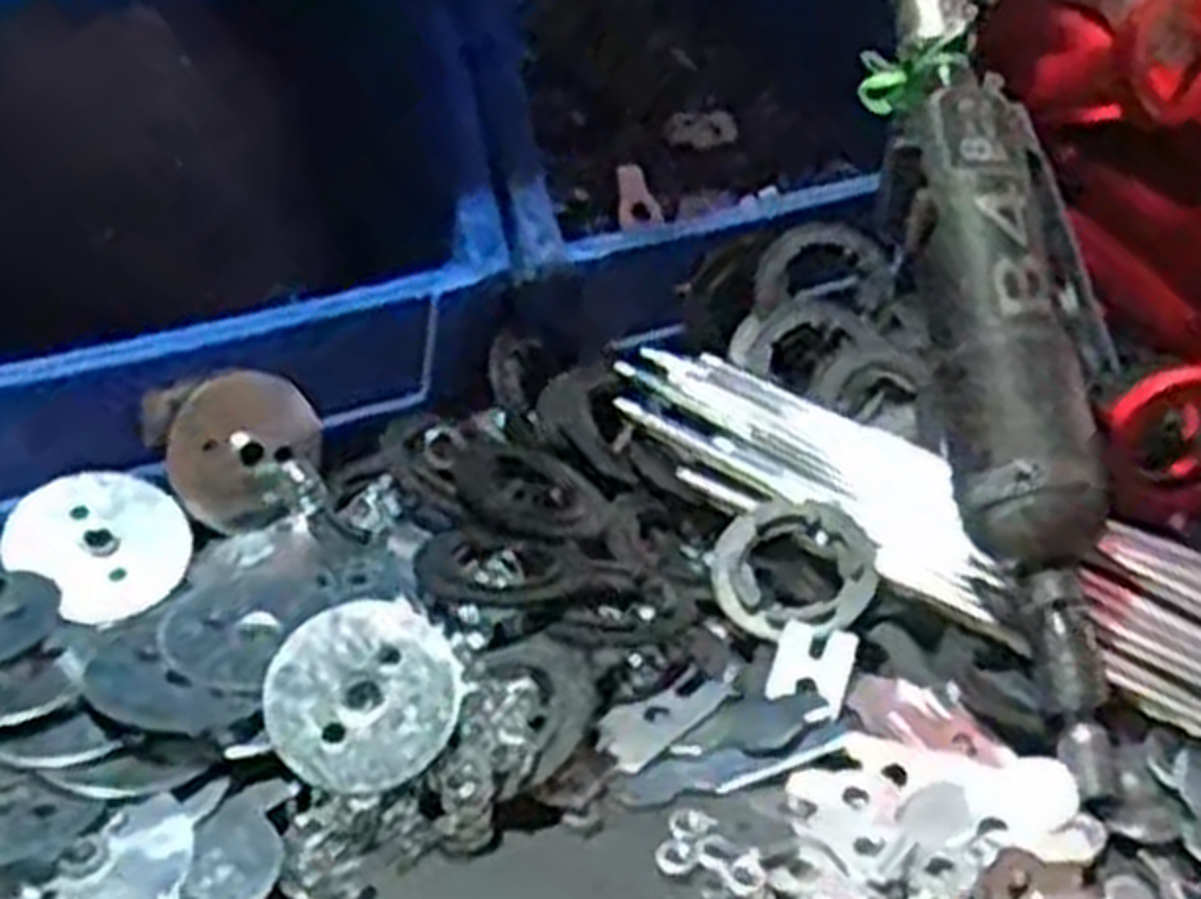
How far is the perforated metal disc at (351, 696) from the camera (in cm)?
38.4
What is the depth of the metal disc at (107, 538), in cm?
42.3
